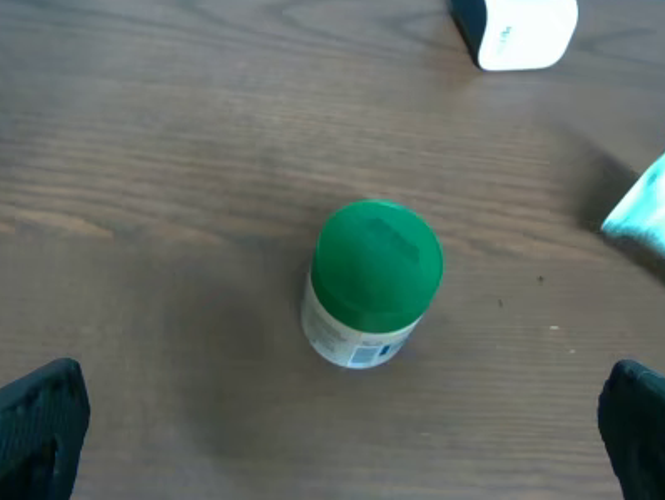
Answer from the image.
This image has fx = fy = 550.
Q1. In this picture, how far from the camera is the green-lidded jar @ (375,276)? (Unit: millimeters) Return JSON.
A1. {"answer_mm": 265}

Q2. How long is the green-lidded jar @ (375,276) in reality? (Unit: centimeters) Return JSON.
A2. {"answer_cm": 9.7}

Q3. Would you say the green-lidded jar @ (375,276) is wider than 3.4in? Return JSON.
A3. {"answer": false}

